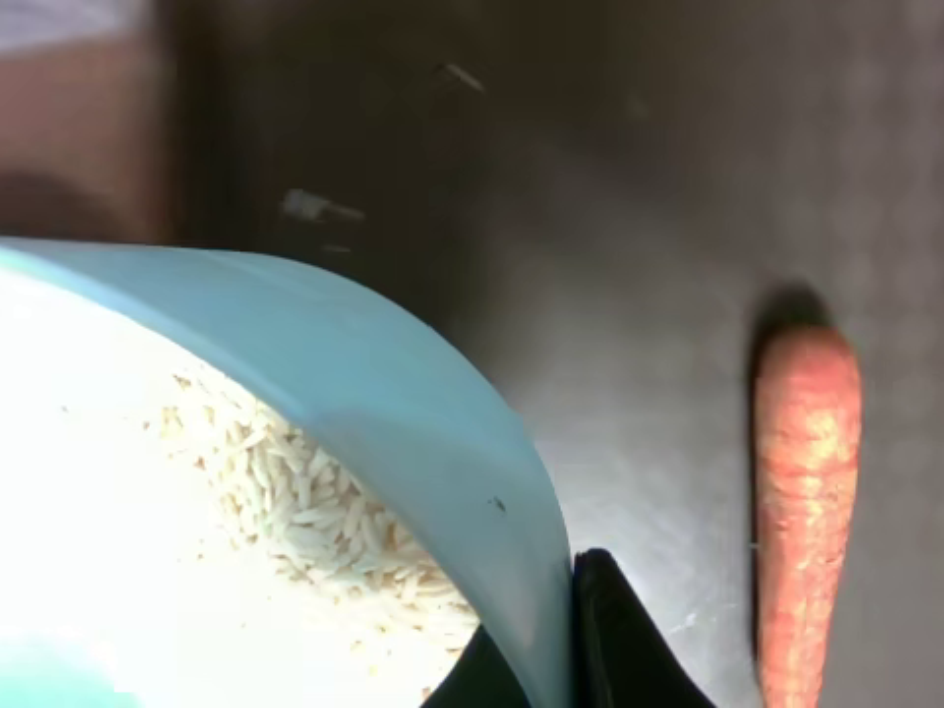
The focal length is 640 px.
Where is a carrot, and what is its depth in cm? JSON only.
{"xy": [811, 376], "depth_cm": 16.0}
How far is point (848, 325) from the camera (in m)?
0.183
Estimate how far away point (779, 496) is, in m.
0.170
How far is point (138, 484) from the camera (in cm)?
11.8
